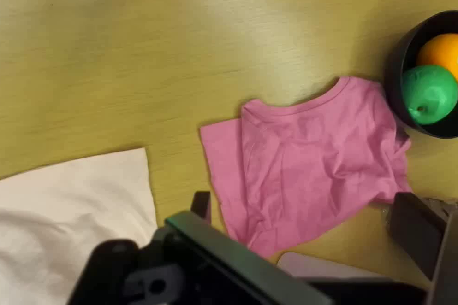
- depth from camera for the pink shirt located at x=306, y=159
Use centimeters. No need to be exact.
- about 48 cm
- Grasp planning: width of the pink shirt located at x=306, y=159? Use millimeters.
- about 192 mm
